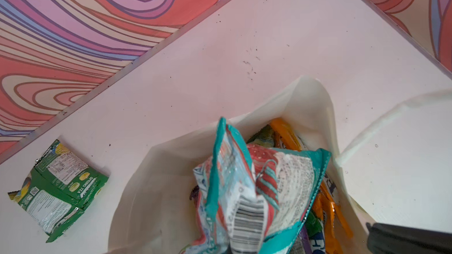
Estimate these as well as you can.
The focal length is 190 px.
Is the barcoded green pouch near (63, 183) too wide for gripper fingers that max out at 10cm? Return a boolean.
true
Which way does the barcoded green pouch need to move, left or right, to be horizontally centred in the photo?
right
